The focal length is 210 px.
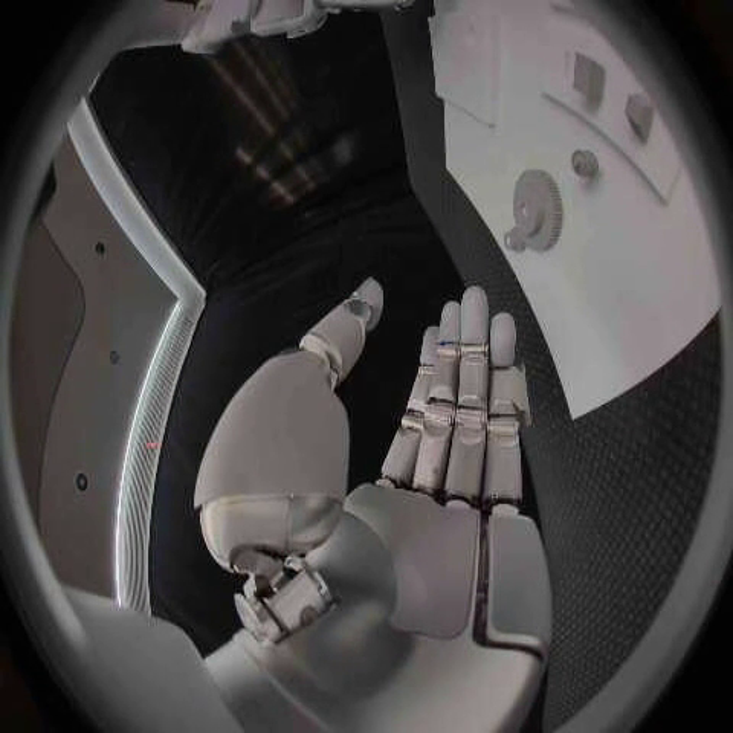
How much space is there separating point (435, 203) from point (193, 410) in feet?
5.356

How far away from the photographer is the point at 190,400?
3.777ft

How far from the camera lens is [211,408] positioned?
105.3cm

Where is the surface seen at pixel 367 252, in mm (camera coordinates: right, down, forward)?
(-19, -536, 1143)

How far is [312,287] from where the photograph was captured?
1.157 m

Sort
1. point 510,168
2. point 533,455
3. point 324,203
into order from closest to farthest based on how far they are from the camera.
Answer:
point 510,168 < point 533,455 < point 324,203

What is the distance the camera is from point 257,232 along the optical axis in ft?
4.715

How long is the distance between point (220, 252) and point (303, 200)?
0.870 metres

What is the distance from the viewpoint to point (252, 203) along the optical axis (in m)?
1.234

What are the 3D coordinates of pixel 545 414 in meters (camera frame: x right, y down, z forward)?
(0.212, 0.046, 0.196)

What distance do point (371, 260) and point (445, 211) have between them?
0.762 metres

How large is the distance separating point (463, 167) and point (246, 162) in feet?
4.830

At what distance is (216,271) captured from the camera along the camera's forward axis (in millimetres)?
1608

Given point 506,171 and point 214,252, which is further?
point 214,252

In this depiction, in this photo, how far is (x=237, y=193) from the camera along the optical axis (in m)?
1.126

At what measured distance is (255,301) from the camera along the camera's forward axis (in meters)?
1.291

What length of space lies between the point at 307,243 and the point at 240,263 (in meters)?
0.730

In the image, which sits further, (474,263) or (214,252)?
(214,252)

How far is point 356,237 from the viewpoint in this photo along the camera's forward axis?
4.024 feet

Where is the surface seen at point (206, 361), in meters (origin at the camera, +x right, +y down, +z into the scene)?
(-1.192, -0.037, 1.237)

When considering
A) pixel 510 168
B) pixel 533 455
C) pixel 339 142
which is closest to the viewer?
pixel 510 168

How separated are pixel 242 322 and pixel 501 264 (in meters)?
1.470
